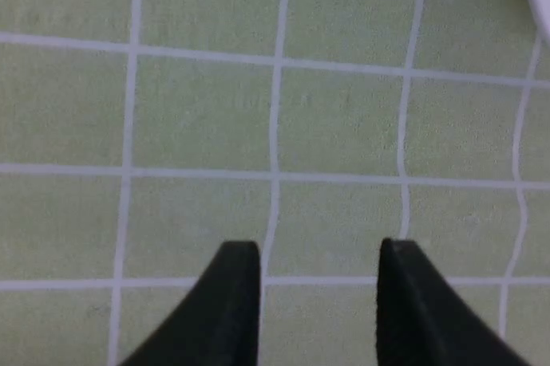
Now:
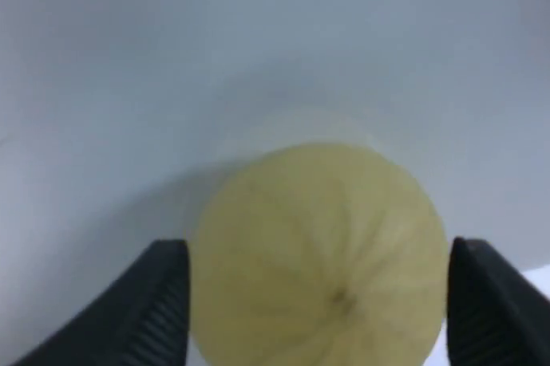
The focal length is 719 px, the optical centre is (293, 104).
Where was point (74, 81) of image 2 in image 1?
out of view
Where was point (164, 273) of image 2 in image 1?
on the gripper
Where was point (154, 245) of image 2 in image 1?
on the gripper
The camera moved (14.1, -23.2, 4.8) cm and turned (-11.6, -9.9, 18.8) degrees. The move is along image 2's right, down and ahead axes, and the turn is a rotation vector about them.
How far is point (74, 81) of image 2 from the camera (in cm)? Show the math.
Same point in image 1: out of view, so can't triangulate
Depth by eye ~ 15.7 cm
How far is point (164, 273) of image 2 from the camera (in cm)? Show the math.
Same point in image 1: it moves with the camera, so can't triangulate
Depth by eye ~ 10.1 cm
